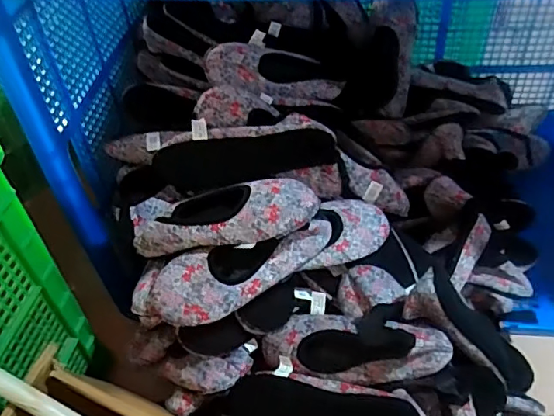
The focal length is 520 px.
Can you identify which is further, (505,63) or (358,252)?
(505,63)

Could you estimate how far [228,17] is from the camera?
40.35 inches

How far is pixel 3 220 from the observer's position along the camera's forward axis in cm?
64.5

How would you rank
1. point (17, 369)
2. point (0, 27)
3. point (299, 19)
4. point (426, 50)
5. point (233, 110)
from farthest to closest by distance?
point (426, 50) > point (299, 19) > point (233, 110) > point (17, 369) > point (0, 27)

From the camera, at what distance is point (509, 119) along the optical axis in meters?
1.089

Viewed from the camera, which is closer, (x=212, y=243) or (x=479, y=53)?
(x=212, y=243)

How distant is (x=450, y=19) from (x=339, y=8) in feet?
0.856

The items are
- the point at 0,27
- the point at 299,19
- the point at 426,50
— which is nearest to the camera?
the point at 0,27

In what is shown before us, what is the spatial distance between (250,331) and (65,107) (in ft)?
1.410

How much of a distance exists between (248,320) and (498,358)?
0.361 meters

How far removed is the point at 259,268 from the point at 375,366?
0.636 feet

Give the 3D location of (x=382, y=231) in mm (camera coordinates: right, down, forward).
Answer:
(157, 35, 772)

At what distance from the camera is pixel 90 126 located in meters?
0.853

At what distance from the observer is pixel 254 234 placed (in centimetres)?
65.0

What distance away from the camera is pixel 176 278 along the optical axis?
667 mm

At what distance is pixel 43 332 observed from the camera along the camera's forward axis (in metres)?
0.749

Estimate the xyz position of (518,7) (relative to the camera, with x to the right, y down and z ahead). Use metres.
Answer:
(0.522, -0.433, 1.116)

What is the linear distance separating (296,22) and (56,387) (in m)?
0.757

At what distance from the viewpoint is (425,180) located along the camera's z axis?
0.935 m

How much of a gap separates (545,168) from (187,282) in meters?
1.036

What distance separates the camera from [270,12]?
1042mm

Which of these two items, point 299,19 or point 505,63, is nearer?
point 299,19

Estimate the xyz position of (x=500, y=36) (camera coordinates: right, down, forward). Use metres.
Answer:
(0.497, -0.382, 1.148)
